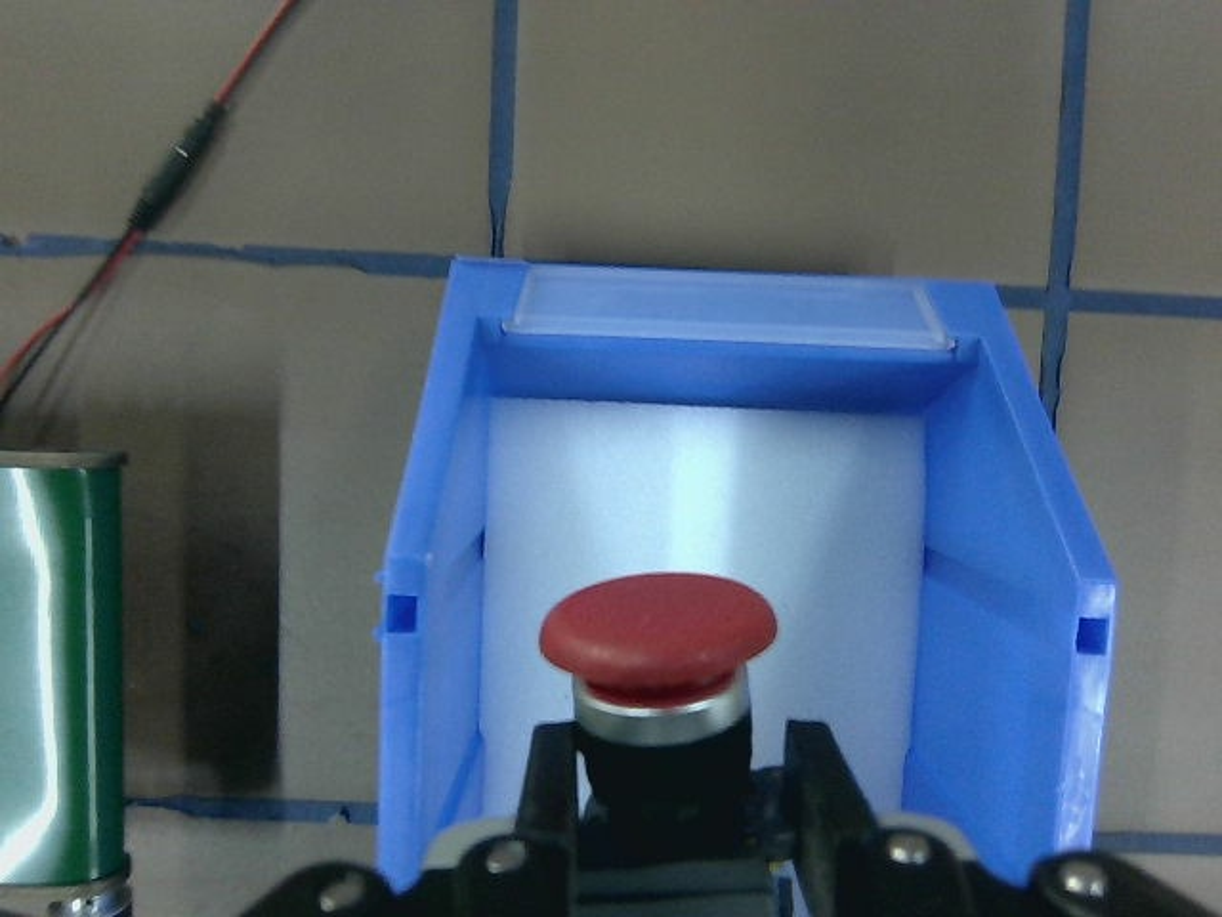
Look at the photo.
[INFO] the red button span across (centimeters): 3.9
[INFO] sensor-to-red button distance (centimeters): 14.4
